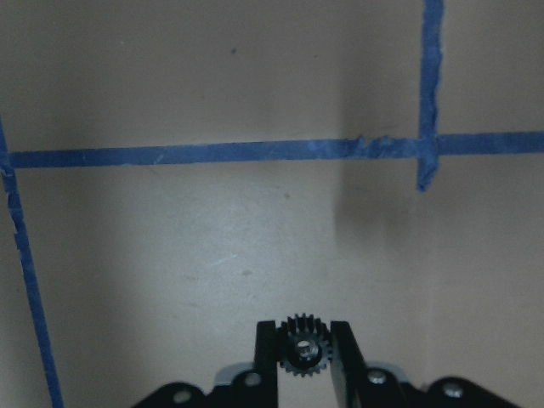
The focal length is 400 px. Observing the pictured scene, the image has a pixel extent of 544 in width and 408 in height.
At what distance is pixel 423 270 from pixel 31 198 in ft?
0.763

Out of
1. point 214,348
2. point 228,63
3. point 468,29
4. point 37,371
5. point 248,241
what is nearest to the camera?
point 468,29

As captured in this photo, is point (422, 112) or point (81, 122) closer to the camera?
point (422, 112)

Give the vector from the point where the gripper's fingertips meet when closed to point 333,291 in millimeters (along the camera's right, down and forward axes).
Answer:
(21, -9, 59)

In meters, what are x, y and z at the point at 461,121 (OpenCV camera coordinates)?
(0.088, -0.039, 0.186)

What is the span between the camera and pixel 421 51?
182 millimetres

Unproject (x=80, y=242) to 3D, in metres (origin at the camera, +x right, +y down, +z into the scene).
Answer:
(-0.119, 0.024, 0.243)

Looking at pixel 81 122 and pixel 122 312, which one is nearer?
pixel 81 122

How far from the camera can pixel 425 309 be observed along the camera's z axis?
0.212 metres

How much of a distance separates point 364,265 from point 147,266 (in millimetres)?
127

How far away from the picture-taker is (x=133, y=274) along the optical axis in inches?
9.51

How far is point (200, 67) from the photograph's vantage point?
0.203 metres

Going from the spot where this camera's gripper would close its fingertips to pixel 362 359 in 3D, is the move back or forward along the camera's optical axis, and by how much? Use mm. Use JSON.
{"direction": "back", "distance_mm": 34}

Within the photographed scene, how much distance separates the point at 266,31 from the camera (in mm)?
193

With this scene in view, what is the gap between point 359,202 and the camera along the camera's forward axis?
0.671 feet

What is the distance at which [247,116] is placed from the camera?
204mm

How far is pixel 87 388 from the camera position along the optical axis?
0.892 feet

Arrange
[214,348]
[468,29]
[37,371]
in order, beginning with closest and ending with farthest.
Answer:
[468,29]
[214,348]
[37,371]

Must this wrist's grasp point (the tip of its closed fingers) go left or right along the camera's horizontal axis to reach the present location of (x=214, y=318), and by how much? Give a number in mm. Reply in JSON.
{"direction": "left", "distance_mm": 47}

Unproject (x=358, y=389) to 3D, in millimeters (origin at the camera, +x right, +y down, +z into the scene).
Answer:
(23, 51, 108)

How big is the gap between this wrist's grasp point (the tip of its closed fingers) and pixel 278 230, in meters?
0.072

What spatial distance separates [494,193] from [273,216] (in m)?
0.110

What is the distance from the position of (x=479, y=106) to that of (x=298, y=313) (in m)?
0.142

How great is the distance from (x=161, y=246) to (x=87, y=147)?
2.78 inches

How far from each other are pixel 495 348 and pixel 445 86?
5.50 inches

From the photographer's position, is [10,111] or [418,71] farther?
[10,111]

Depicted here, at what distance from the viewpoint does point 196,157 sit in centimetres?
21.5
